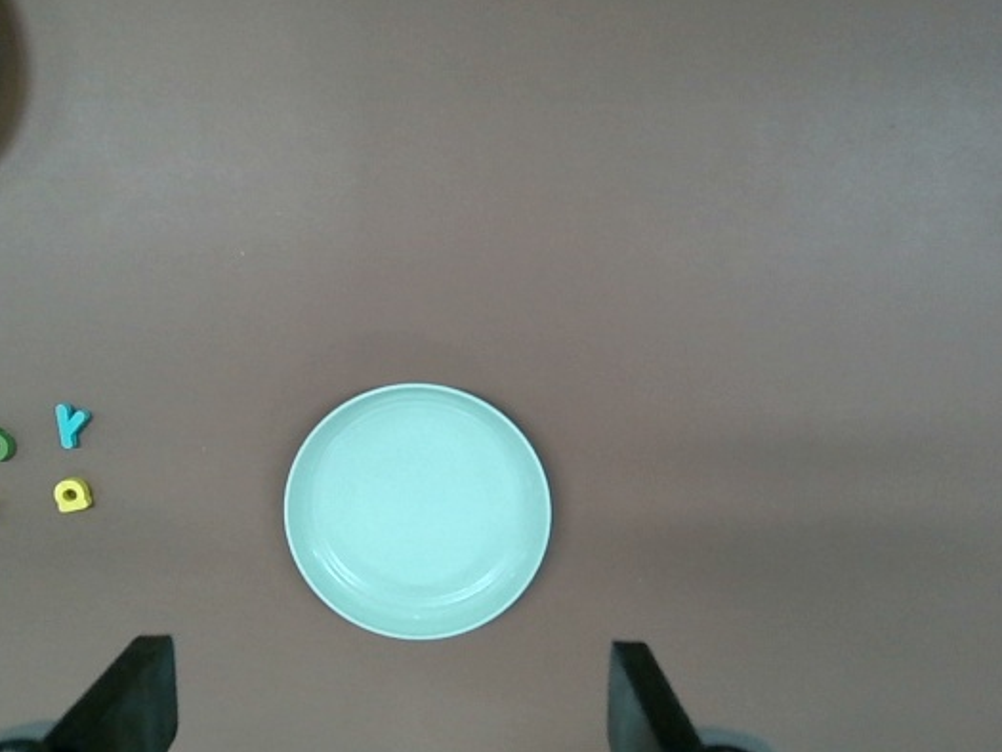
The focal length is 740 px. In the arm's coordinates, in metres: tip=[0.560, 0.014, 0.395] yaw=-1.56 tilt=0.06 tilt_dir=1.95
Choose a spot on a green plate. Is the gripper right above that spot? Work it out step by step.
Green plate: at (418, 512)
Going straight down, the gripper lands at: (454, 399)
Error right in the image ≈ -0.029 m
Error up in the image ≈ -0.090 m
Image right, in the arm's axes = (cos(yaw), sin(yaw)) = (cos(-1.56), sin(-1.56)) = (0.011, -1.000)
Image up, in the arm's axes = (-sin(yaw), cos(yaw)) = (1.000, 0.011)
Move = error right × image right + error up × image up = -0.029 × (0.011, -1.000) + (-0.090) × (1.000, 0.011) = (-0.090, 0.028) m
Target = tip + move = (0.560, 0.014) + (-0.090, 0.028) = (0.470, 0.042) m
Distance to move = √((-0.090)² + 0.028²) = 0.094 m
Lined up (within 0.02 m)? 0.094 ≥ 0.02, so no
